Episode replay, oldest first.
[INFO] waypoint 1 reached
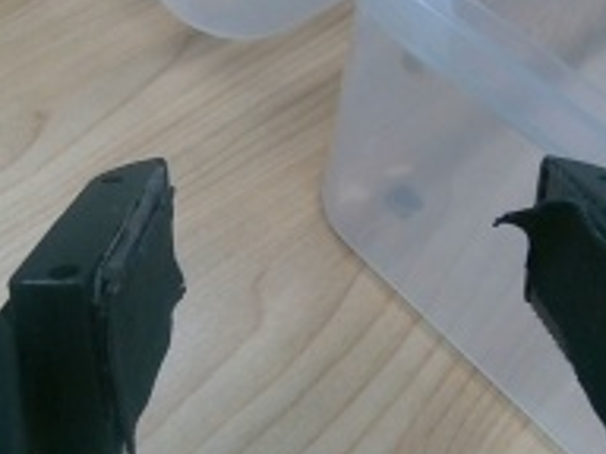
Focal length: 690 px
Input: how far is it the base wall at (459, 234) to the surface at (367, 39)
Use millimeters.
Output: 54
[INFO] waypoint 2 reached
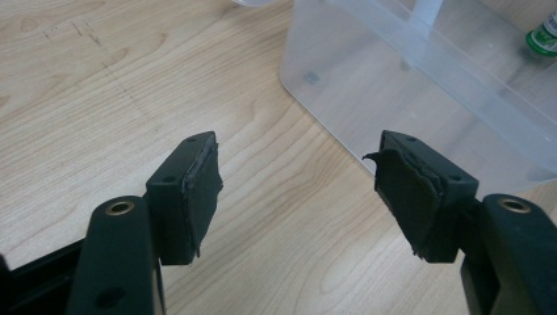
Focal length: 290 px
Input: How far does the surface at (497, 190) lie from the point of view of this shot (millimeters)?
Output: 146
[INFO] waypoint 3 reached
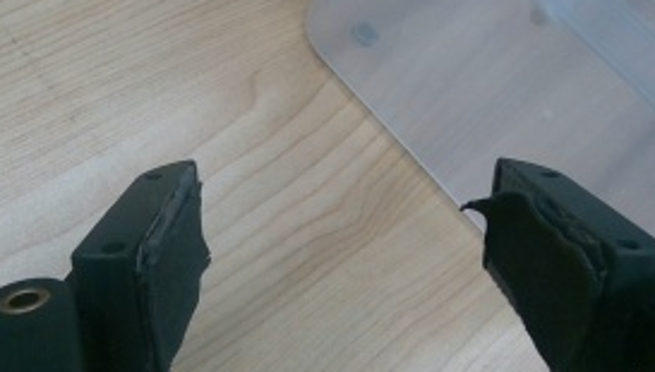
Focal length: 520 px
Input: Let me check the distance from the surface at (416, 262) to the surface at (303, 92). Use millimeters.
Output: 84
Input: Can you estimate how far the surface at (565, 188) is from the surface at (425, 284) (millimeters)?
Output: 108
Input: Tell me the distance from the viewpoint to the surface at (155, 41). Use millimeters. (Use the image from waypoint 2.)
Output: 232
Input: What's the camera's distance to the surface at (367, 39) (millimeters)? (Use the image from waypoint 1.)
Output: 162
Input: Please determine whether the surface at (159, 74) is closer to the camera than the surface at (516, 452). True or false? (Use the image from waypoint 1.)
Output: false
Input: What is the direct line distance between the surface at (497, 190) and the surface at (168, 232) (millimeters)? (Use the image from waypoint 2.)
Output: 159
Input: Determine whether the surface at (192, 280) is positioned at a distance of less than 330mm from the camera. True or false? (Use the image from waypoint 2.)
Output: true
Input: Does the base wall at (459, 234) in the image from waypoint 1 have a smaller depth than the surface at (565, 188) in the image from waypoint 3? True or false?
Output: false
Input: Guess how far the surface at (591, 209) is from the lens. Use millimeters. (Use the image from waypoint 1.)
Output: 93
